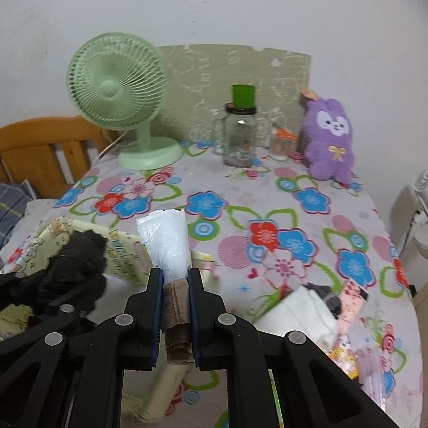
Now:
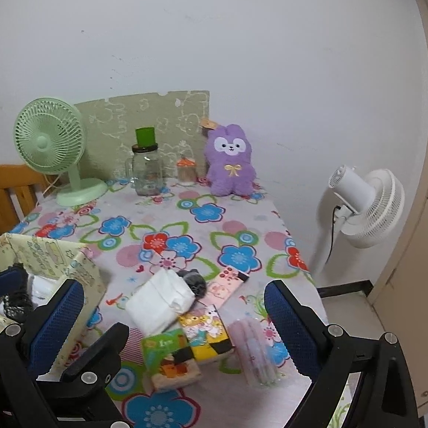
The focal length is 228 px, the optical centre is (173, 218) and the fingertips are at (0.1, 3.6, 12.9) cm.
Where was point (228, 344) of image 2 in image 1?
[357, 382]
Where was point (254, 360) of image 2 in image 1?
[374, 396]
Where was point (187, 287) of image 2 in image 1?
[333, 317]
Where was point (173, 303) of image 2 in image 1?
[320, 340]
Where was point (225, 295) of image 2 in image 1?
[351, 318]
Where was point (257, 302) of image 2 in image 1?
[374, 325]
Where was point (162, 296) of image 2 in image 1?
[305, 328]
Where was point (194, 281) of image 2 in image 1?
[334, 305]
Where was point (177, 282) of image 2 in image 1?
[324, 312]
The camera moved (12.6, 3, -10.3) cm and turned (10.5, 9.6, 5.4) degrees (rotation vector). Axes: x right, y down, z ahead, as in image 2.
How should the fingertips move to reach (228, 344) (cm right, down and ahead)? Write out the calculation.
In image 1: (357, 382)
Lens distortion: too large to triangulate
Estimated depth ≈ 23.5 cm
Right of the camera ≈ 6.5 cm
Down from the camera ≈ 15.0 cm
Offset = (right, down, depth) - fingertips = (6.5, 15.0, 23.5) - (0.1, 3.6, 12.9) = (6.4, 11.4, 10.6) cm
If I closed now, would that point be between the fingertips? no
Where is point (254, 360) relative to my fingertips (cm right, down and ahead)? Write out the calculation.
In image 1: (374, 396)
Lens distortion: too large to triangulate
Estimated depth ≈ 21.3 cm
Right of the camera ≈ 9.4 cm
Down from the camera ≈ 16.4 cm
Offset = (right, down, depth) - fingertips = (9.4, 16.4, 21.3) - (0.1, 3.6, 12.9) = (9.3, 12.8, 8.4) cm
If I closed now, would that point be between the fingertips? no
